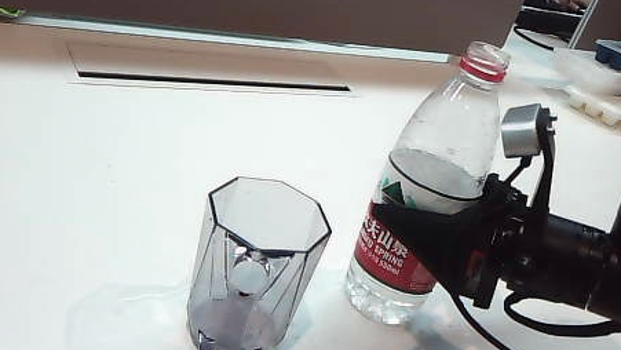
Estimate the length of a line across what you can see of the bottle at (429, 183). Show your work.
True size ≈ 22.8 cm
Edge pixels: (363, 313), (499, 49)
Size in pixels = √((499 - 363)² + (313 - 49)²) = 297 px
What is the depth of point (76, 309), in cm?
42.2
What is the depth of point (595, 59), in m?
1.152
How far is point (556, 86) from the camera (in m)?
1.248
